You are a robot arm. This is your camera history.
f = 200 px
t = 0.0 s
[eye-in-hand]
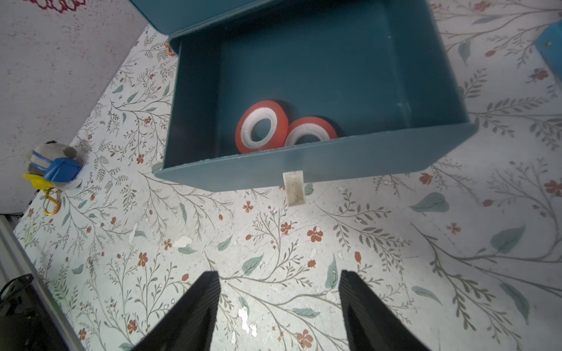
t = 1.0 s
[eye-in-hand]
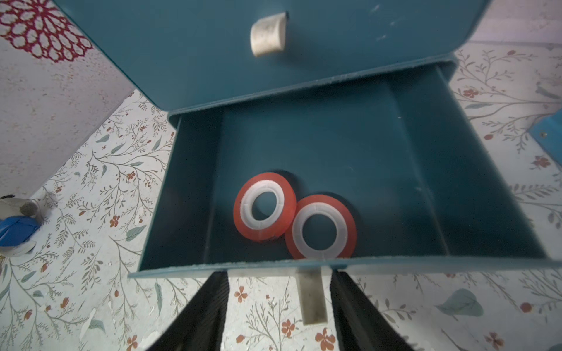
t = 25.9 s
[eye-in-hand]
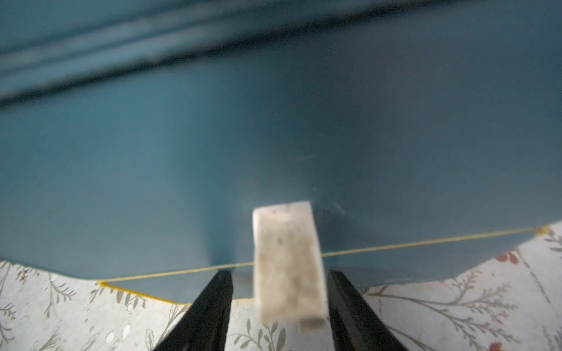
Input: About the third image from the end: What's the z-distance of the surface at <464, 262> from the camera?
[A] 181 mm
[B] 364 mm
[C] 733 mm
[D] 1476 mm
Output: [A] 181 mm
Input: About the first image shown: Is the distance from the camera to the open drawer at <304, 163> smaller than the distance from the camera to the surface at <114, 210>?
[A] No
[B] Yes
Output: [B] Yes
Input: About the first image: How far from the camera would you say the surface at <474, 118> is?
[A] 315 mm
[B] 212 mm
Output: [B] 212 mm
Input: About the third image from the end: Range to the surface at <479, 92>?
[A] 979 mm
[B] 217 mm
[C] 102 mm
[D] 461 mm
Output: [B] 217 mm
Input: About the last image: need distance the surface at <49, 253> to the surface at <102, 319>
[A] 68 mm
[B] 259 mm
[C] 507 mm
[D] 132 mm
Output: [D] 132 mm
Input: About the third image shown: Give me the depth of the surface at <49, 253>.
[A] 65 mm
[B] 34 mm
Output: [A] 65 mm
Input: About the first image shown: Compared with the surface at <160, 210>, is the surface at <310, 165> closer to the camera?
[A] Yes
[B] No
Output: [A] Yes
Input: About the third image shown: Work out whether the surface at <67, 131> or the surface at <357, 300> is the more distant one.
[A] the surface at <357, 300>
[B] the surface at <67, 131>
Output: [A] the surface at <357, 300>
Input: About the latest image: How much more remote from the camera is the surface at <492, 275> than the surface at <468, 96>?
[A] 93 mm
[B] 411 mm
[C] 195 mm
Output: [A] 93 mm
